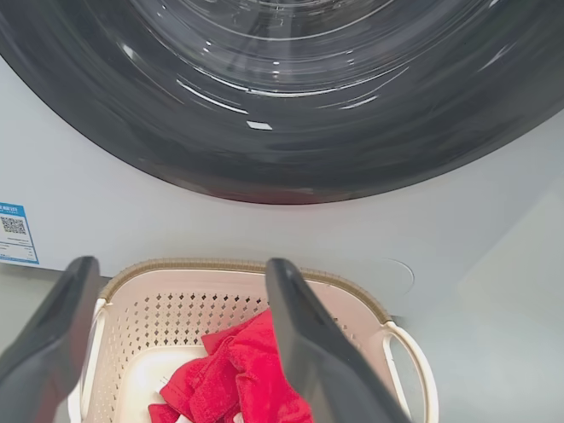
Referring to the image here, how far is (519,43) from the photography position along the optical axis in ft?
0.98

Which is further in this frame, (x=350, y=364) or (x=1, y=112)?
(x=1, y=112)

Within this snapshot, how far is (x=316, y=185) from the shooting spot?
35.4 cm

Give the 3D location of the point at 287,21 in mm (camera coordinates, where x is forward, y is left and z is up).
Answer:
(325, -5, 147)

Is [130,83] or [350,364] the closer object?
[350,364]

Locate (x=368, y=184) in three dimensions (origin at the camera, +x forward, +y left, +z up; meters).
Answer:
(0.353, -0.067, 0.021)

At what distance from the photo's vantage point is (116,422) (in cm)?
38.0

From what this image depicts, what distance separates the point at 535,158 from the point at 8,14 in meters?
0.43

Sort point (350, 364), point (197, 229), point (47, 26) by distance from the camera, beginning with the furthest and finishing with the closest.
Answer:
point (197, 229) > point (47, 26) > point (350, 364)

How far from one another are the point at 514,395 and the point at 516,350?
0.07m

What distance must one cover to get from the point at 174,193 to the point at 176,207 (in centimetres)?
2.1

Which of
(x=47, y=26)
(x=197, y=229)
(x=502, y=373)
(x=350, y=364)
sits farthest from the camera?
(x=502, y=373)

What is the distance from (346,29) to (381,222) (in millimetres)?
192

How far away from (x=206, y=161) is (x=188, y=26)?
10.8 cm

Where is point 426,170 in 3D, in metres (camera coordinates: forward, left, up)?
(0.347, -0.108, 0.031)

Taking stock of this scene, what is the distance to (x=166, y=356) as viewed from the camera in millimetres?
451

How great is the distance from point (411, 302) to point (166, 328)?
0.976 feet

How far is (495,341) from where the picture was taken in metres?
0.63

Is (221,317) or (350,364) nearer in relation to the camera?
(350,364)

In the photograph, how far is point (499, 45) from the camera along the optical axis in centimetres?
30.2

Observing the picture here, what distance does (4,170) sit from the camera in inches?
14.17

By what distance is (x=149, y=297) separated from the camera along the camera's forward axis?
15.80 inches

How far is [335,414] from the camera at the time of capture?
0.07 metres
